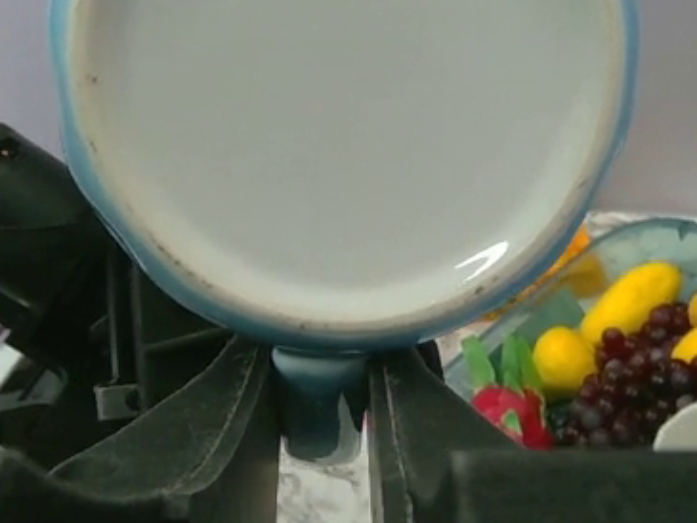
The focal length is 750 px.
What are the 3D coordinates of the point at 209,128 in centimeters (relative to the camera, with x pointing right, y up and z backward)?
(-1.8, 1.7, -9.4)

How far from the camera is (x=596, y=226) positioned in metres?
0.966

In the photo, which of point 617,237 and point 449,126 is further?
point 617,237

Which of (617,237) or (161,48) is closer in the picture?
(161,48)

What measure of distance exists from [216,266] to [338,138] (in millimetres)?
23

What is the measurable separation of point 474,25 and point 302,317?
0.043 metres

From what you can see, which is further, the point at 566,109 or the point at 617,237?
the point at 617,237

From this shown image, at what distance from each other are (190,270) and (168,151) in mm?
15

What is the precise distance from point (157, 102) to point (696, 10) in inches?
29.01

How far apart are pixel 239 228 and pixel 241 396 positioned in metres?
0.024

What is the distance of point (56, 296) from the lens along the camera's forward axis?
28.3cm

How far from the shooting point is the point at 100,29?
89mm

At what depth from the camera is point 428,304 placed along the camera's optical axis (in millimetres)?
99

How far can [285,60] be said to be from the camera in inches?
3.60

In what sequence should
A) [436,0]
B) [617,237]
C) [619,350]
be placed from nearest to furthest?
[436,0] < [619,350] < [617,237]

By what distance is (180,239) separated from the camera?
9.7 centimetres

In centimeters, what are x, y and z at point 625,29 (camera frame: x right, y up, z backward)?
(3.4, 2.9, -9.1)

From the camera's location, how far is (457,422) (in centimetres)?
8.9

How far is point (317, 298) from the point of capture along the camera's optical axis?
0.328 ft

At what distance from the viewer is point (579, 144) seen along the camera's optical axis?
0.094 m

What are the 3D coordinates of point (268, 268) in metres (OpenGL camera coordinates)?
(-0.011, -0.001, -0.100)

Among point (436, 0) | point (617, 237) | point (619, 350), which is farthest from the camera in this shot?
point (617, 237)

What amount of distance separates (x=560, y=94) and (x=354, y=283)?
36mm
